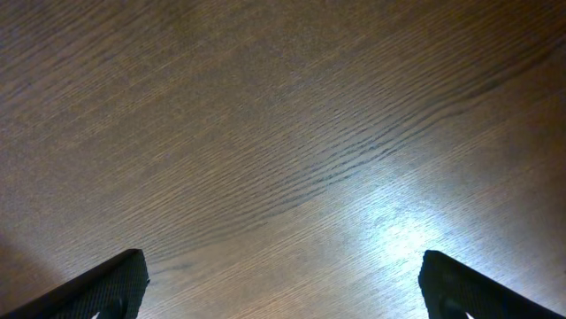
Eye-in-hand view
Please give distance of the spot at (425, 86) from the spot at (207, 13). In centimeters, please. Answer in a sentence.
In the real scene, the spot at (425, 86) and the spot at (207, 13) are separated by 17.3 cm, point to point.
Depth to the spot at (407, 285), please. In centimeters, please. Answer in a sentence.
The depth of the spot at (407, 285) is 28.4 cm.
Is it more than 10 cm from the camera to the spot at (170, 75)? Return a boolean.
True
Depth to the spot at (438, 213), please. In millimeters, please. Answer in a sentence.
From where the picture was taken, the spot at (438, 213) is about 262 mm away.
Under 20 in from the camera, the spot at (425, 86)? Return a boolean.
True
